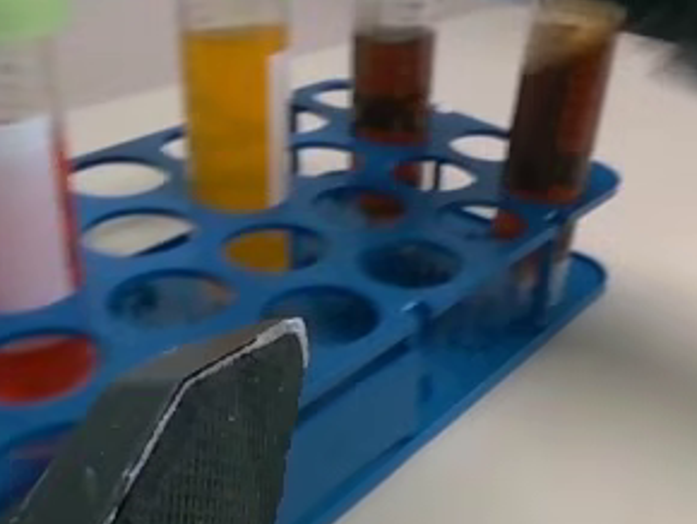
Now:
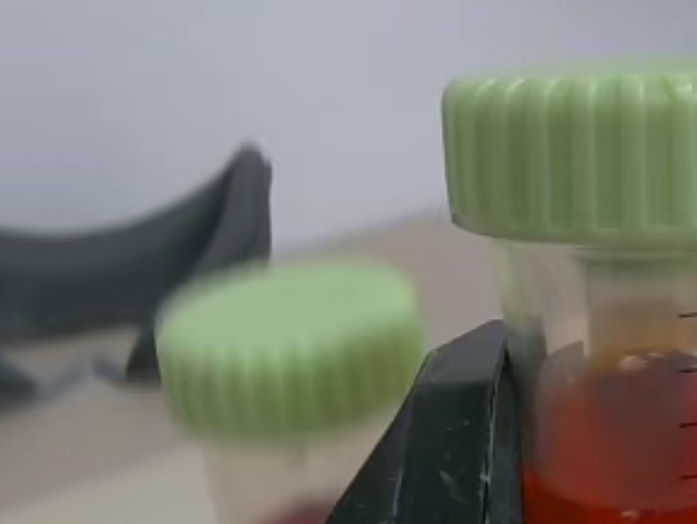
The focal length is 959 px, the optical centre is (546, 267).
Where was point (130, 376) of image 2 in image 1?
out of view
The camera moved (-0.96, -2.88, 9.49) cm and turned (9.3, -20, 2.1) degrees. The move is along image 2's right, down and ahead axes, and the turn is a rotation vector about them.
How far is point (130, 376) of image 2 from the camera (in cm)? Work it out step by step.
Same point in image 1: out of view, so can't triangulate
Depth by eye ~ 38.4 cm
